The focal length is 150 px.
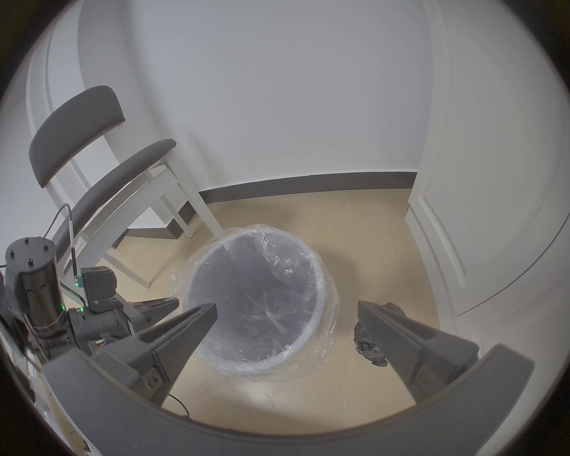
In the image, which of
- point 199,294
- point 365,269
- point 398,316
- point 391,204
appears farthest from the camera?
point 391,204

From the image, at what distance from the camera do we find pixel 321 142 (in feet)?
1.826

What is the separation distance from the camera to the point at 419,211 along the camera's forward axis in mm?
384

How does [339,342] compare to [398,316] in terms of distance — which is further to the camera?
[339,342]

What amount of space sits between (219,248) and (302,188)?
548 millimetres

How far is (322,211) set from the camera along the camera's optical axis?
25.02 inches

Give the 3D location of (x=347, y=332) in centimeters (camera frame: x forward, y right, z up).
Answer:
(32.4, 15.6, -26.1)

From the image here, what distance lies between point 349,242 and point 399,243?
18.0 centimetres

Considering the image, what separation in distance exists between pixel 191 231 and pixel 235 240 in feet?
1.817

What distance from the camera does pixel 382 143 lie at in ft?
1.645

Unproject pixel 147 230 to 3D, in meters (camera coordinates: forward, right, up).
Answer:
(0.723, -0.816, -0.009)

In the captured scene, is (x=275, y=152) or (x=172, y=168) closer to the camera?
(x=172, y=168)

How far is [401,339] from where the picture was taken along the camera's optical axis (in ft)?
0.158

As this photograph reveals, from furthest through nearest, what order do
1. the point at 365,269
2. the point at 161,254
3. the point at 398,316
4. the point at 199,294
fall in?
1. the point at 161,254
2. the point at 365,269
3. the point at 199,294
4. the point at 398,316

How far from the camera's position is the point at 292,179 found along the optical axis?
702mm

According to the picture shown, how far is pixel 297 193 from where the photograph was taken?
0.754m

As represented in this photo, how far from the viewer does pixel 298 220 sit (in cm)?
62.9

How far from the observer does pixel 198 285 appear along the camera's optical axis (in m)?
0.240

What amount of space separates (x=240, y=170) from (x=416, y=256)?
0.805 meters

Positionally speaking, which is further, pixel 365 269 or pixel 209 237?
pixel 209 237

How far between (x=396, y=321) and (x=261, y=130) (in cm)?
67.9

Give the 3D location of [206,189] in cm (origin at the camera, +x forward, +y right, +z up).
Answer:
(81.6, -45.6, 22.7)

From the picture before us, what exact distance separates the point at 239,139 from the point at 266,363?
0.720m
